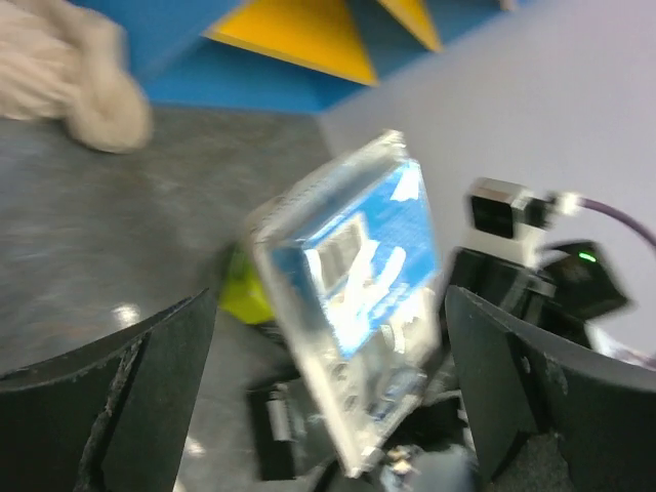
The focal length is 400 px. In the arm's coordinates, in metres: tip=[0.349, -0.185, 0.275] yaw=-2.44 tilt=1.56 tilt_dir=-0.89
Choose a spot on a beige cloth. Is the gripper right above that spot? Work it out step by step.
Beige cloth: pixel (63, 71)
Going straight down, the gripper lands at: (8, 414)
Error right in the image: about -0.093 m (measured in the arm's xy plane; from this camera angle, the point appears right of the landing spot)
Error up in the image: about 0.241 m
Image right, in the arm's axes = (cos(yaw), sin(yaw)) = (cos(-2.44), sin(-2.44)) = (-0.764, -0.645)
Image up, in the arm's axes = (-sin(yaw), cos(yaw)) = (0.645, -0.764)
Move = error right * image right + error up * image up = -0.093 * (-0.764, -0.645) + 0.241 * (0.645, -0.764) = (0.226, -0.124) m
Goal = tip + move = (0.349, -0.185) + (0.226, -0.124) = (0.575, -0.309) m
Length of the move = sqrt(0.226^2 + (-0.124)^2) = 0.258 m
Lined up (within 0.02 m)? 0.258 >= 0.02, so no
